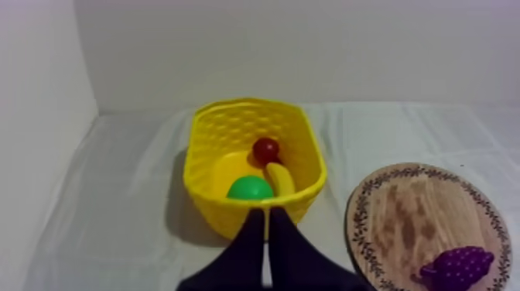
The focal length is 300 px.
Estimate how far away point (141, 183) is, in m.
0.52
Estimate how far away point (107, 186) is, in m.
0.52
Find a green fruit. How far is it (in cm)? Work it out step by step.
Pixel: (249, 188)
Endpoints: (230, 188), (271, 188)
Size in pixels = 271 - 230 = 41 px
Actual size ≈ 6.0 cm
Depth = focal length × actual size / size in pixels = 300 × 6.0 / 41 = 43.9 cm
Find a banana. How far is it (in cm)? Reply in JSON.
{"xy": [280, 179], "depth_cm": 47.7}
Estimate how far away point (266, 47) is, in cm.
63.6
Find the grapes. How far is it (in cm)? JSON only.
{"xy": [455, 267], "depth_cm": 32.9}
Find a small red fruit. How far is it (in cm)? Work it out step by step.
Pixel: (265, 148)
Endpoints: (264, 137), (267, 163)
Size in pixels = √((267 - 264)² + (163 - 137)²) = 26 px
Actual size ≈ 4.7 cm
Depth = focal length × actual size / size in pixels = 300 × 4.7 / 26 = 54.2 cm
